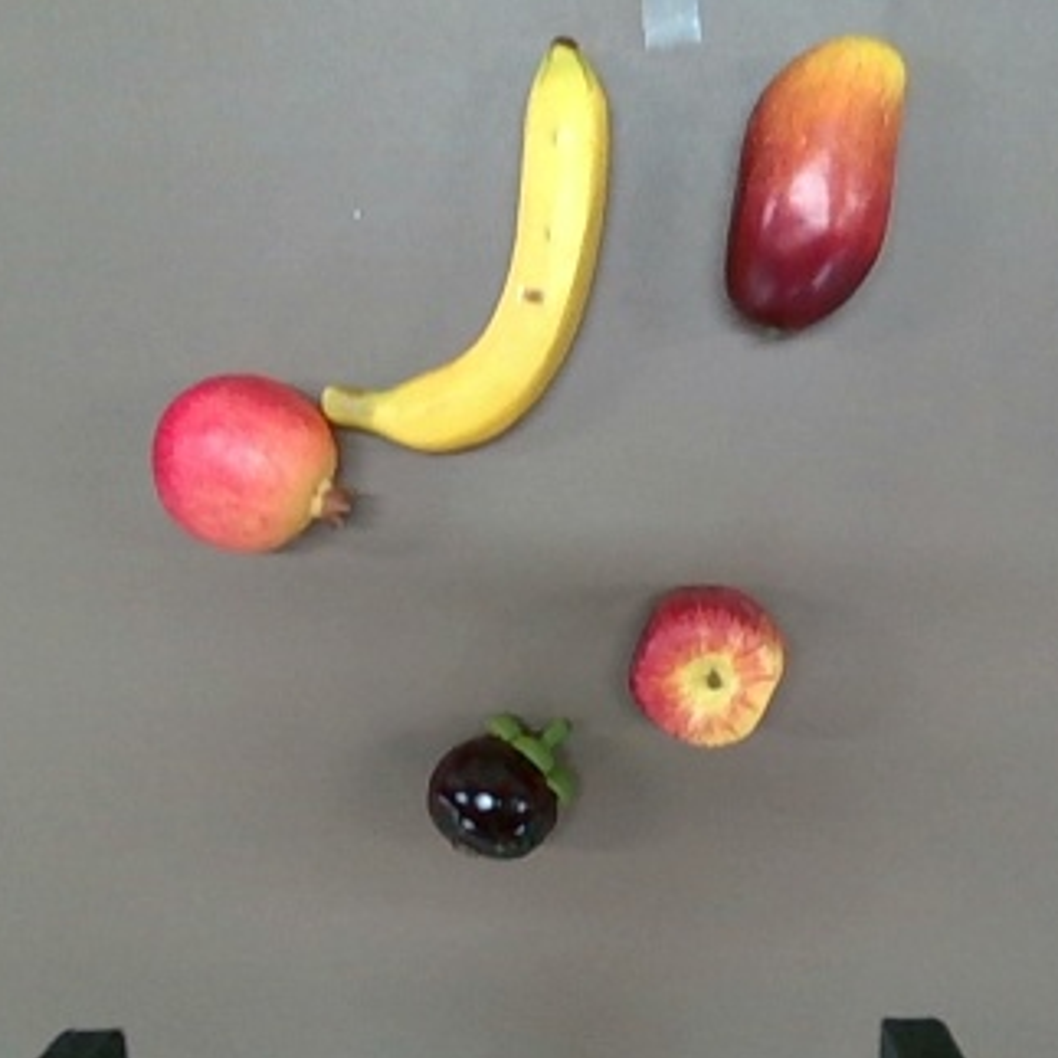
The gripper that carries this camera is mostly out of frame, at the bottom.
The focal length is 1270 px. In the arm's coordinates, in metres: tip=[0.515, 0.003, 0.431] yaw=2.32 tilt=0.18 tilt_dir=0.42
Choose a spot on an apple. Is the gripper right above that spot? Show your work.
Apple: at (709, 656)
Spot straight below the gripper: (624, 468)
Offset right in the image ≈ 0.038 m
Offset up in the image ≈ -0.071 m
Image right, in the arm's axes = (cos(yaw), sin(yaw)) = (cos(2.32), sin(2.32)) = (-0.681, 0.732)
Image up, in the arm's axes = (-sin(yaw), cos(yaw)) = (-0.732, -0.681)
Move = offset right × image right + offset up × image up = 0.038 × (-0.681, 0.732) + (-0.071) × (-0.732, -0.681) = (0.026, 0.076) m
New position = tip + move = (0.515, 0.003) + (0.026, 0.076) = (0.541, 0.079) m
Length of the move = √(0.026² + 0.076²) = 0.080 m
Lined up (within 0.02 m)? 0.080 ≥ 0.02, so no
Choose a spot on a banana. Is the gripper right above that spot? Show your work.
Banana: at (470, 397)
Spot straight below the gripper: (624, 468)
Offset right in the image ≈ -0.065 m
Offset up in the image ≈ 0.037 m
Image right, in the arm's axes = (cos(yaw), sin(yaw)) = (cos(2.32), sin(2.32)) = (-0.681, 0.732)
Image up, in the arm's axes = (-sin(yaw), cos(yaw)) = (-0.732, -0.681)
Move = offset right × image right + offset up × image up = -0.065 × (-0.681, 0.732) + 0.037 × (-0.732, -0.681) = (0.017, -0.073) m
New position = tip + move = (0.515, 0.003) + (0.017, -0.073) = (0.532, -0.070) m
Length of the move = √(0.017² + (-0.073)²) = 0.075 m
Lined up (within 0.02 m)? 0.075 ≥ 0.02, so no
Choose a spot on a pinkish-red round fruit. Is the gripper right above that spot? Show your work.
Pinkish-red round fruit: at (244, 447)
Spot straight below the gripper: (624, 468)
Offset right in the image ≈ -0.156 m
Offset up in the image ≈ 0.022 m
Image right, in the arm's axes = (cos(yaw), sin(yaw)) = (cos(2.32), sin(2.32)) = (-0.681, 0.732)
Image up, in the arm's axes = (-sin(yaw), cos(yaw)) = (-0.732, -0.681)
Move = offset right × image right + offset up × image up = -0.156 × (-0.681, 0.732) + 0.022 × (-0.732, -0.681) = (0.090, -0.129) m
New position = tip + move = (0.515, 0.003) + (0.090, -0.129) = (0.605, -0.126) m
Length of the move = √(0.090² + (-0.129)²) = 0.157 m
Lined up (within 0.02 m)? 0.157 ≥ 0.02, so no
